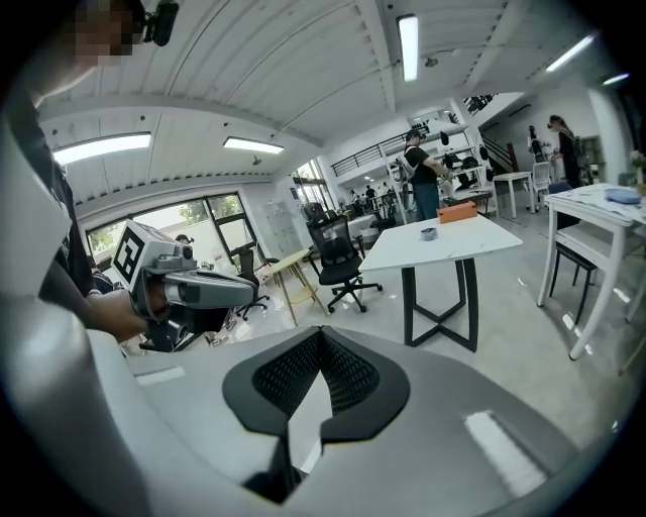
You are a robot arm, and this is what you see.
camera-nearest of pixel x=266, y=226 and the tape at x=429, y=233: the tape at x=429, y=233
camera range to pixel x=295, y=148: 10.9 ft
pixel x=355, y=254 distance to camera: 6.2 ft
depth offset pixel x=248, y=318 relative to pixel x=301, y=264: -6.5 ft
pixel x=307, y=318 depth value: 5.6 ft
